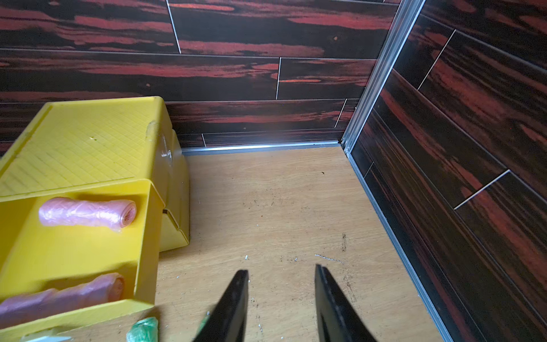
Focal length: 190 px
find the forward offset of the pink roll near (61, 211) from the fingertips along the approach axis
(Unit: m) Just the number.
0.138
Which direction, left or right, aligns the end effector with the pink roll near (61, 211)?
left
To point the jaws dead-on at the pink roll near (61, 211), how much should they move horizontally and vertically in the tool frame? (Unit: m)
0.288 left, 0.072 down
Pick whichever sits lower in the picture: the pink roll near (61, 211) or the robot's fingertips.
the robot's fingertips
